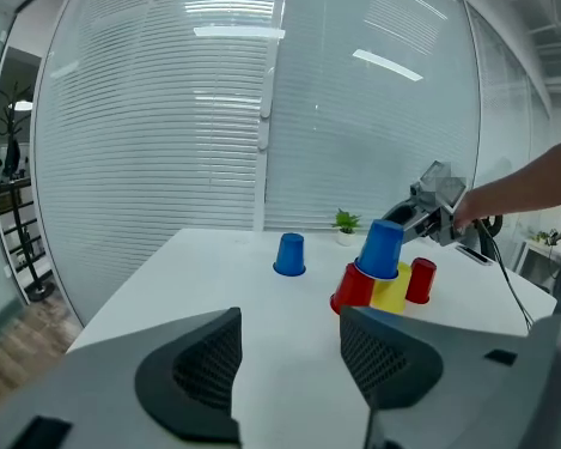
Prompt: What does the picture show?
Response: A gripper's view of a white table with colourful upside-down cups, where a person's hand is using another gripper device on the right.

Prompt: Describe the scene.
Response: A white table holds red, blue and yellow upside-down cups and a small potted plant, with glass partitions and closed blinds behind it. On the right, a person's arm holds a gripper device near a blue cup that is above a red and a yellow one. Two dark ridged gripper fingers show in the foreground.

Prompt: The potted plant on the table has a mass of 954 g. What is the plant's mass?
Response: 954 g

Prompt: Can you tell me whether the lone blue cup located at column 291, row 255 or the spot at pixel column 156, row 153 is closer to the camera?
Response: The lone blue cup located at column 291, row 255.

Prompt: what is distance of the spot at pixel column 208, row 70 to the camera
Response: 434 mm.

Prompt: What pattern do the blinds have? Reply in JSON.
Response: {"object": "blinds", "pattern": "horizontal slats"}

